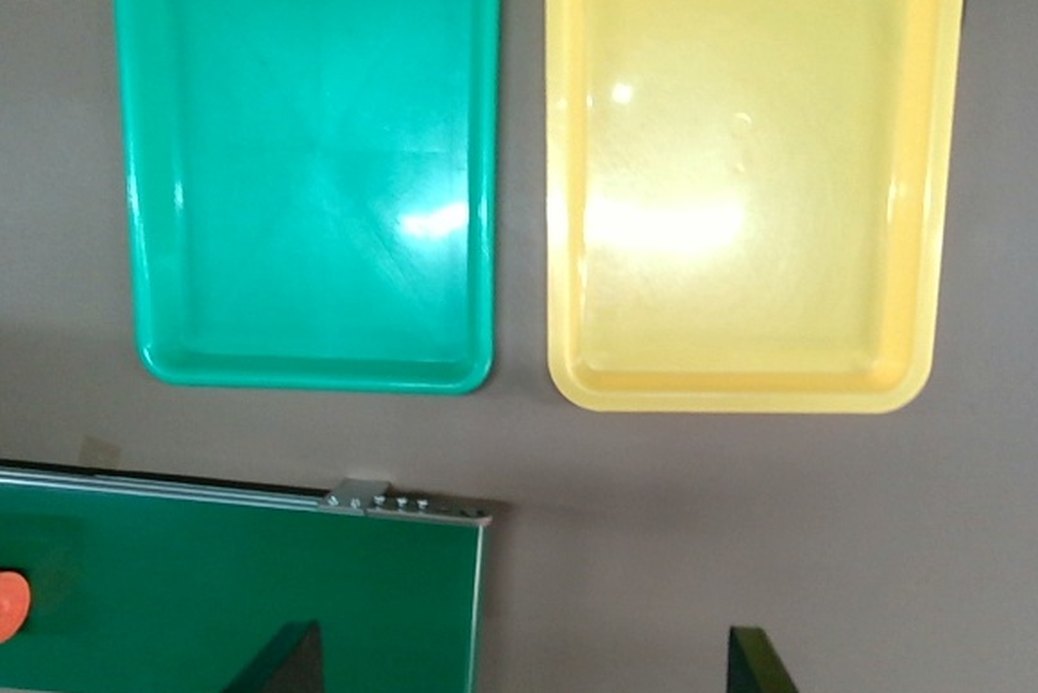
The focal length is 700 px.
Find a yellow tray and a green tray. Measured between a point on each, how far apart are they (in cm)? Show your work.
Yellow tray: at (754, 110), depth ~ 47.5 cm
Green tray: at (312, 97), depth ~ 48.1 cm
Offset across the image ~ 30.7 cm
Depth offset = 48.1 - 47.5 = 0.6 cm
Distance = sqrt(offset across the image**2 + depth offset**2) = sqrt(30.7**2 + 0.6**2) = 30.7 cm
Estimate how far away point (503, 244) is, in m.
0.49
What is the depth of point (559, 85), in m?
0.45
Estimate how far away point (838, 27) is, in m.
0.47
